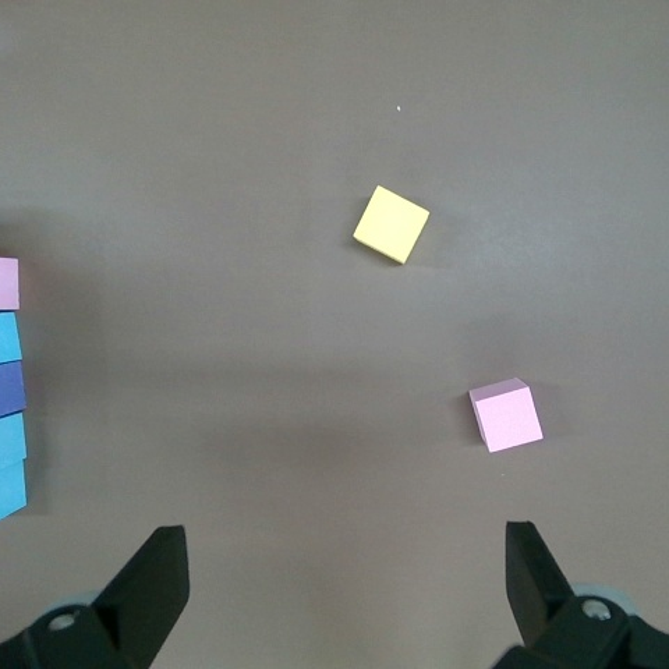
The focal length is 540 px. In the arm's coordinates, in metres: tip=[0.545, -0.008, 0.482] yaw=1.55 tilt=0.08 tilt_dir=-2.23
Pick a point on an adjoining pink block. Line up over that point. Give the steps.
Adjoining pink block: at (505, 404)
Going straight down, the gripper lands at: (396, 358)
Offset right in the image ≈ 0.120 m
Offset up in the image ≈ -0.045 m
Image right, in the arm's axes = (cos(yaw), sin(yaw)) = (cos(1.55), sin(1.55)) = (0.021, 1.000)
Image up, in the arm's axes = (-sin(yaw), cos(yaw)) = (-1.000, 0.021)
Move = offset right * image right + offset up * image up = 0.120 * (0.021, 1.000) + (-0.045) * (-1.000, 0.021) = (0.048, 0.119) m
Target = tip + move = (0.545, -0.008) + (0.048, 0.119) = (0.593, 0.111) m
Distance to move = sqrt(0.048^2 + 0.119^2) = 0.128 m
Lined up to begin with (within 0.02 m)? 0.128 >= 0.02, so no
